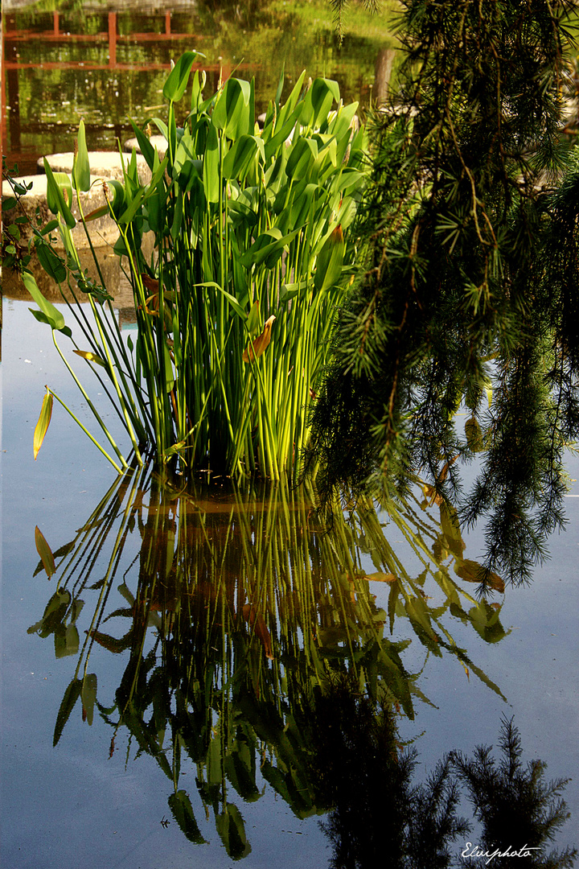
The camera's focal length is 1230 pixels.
check: width of the clump of green reeds < 4 ft?
Options: No | Yes
Yes
Depth estimate for the yellow leaf at (43,422), please.
Options: 2 ft | 9 ft | 4 ft | 6 ft
9 ft
Find the depth of the broad green leaf at (211,166).
Options: 9 ft | 18 ft
9 ft
